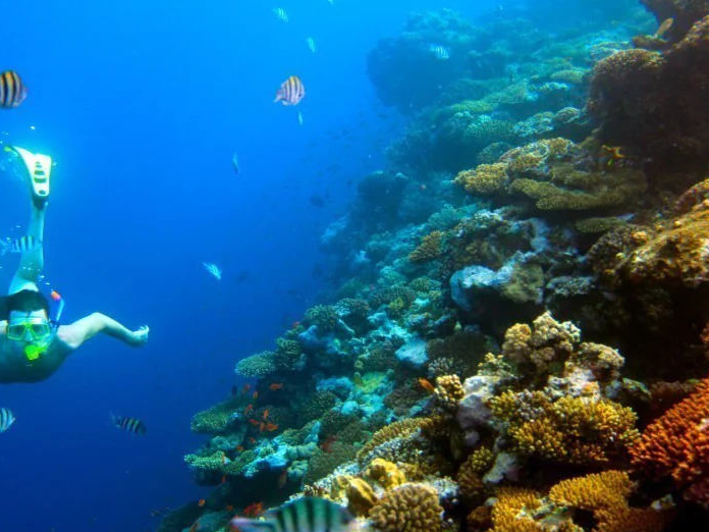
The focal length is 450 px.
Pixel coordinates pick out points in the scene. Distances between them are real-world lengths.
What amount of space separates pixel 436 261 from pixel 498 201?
3883mm

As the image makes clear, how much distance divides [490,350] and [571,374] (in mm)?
2808

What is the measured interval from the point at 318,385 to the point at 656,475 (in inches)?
317

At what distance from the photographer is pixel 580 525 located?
277 centimetres

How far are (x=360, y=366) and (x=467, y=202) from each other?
6750 millimetres

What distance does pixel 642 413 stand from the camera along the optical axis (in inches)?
136

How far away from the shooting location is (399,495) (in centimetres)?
329

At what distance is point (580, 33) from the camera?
24.0 m

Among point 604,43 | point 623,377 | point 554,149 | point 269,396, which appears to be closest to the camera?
point 623,377

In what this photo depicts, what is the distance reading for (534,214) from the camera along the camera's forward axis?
22.4 ft

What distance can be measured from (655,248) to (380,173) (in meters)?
15.4

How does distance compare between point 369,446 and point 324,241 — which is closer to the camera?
point 369,446

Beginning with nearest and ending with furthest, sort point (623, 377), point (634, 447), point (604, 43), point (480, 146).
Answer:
point (634, 447), point (623, 377), point (480, 146), point (604, 43)

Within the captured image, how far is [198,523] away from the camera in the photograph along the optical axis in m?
9.16

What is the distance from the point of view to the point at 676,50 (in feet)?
21.3

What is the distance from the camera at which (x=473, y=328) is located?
22.7 feet

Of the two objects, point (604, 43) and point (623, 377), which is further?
point (604, 43)

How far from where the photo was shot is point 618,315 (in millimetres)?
4442

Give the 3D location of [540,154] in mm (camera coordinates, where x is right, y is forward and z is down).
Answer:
(3071, 7613, -1846)

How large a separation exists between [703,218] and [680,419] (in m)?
2.54

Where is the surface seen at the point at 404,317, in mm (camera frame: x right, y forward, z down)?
(1102, 9911, 1141)

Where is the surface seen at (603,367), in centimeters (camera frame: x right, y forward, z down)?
(195, 361, 80)

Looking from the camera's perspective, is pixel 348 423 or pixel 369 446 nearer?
pixel 369 446
